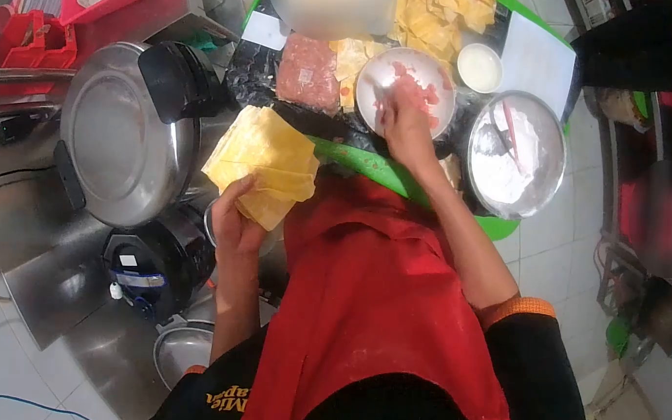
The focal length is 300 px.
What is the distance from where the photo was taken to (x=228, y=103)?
515 millimetres

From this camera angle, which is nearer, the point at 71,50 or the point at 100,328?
the point at 71,50

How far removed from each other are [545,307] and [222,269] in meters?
0.434

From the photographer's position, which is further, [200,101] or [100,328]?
[100,328]

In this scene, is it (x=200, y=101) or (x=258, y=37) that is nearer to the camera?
(x=200, y=101)

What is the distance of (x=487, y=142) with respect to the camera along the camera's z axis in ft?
1.721

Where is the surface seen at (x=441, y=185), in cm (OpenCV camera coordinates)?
(14.4, -3.4, 38.8)

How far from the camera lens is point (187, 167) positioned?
0.467 metres

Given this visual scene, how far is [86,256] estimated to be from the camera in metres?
0.640

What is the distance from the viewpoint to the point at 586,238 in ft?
4.654

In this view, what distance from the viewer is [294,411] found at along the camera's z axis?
178 millimetres

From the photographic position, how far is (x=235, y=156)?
1.219ft

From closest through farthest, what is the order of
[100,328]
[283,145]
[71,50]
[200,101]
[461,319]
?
[461,319]
[283,145]
[200,101]
[71,50]
[100,328]

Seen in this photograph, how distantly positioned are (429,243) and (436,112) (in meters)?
0.241

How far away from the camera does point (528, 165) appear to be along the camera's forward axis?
50.9cm

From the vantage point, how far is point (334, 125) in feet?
1.764

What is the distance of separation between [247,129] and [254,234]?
137 mm

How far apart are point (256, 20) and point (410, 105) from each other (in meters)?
0.350

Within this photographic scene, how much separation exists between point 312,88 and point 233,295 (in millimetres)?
379

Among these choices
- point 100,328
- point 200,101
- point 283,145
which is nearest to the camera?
point 283,145

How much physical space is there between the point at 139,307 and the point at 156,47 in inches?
27.45

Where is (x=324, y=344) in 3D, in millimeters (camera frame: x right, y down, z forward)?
(-8, 116, 242)

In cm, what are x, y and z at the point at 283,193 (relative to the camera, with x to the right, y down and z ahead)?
(-6.2, -2.0, 35.4)
